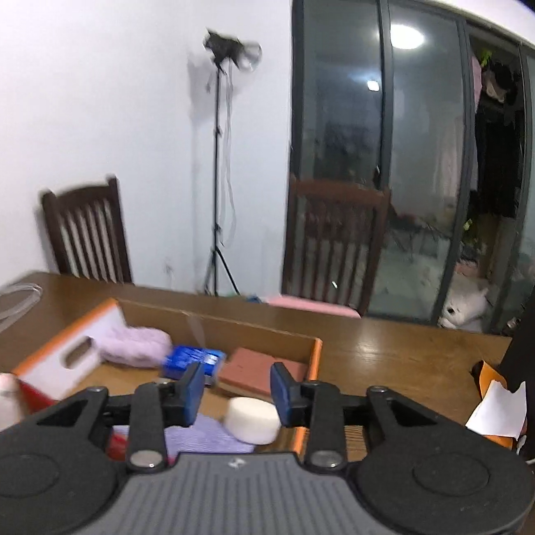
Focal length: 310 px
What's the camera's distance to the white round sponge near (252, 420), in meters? 0.295 m
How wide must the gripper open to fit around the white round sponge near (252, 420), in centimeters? 6.0 cm
